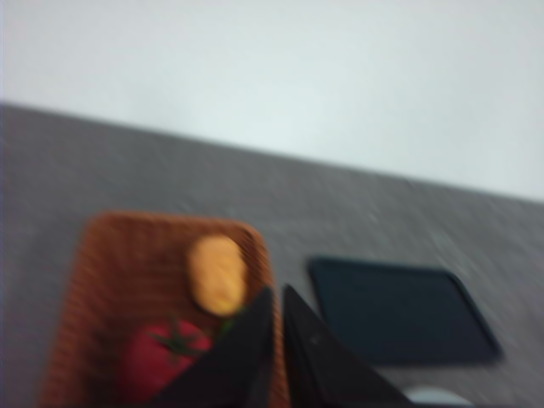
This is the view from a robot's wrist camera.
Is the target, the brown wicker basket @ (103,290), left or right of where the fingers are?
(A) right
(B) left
(B)
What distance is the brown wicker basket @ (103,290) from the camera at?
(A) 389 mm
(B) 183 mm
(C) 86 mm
(A)
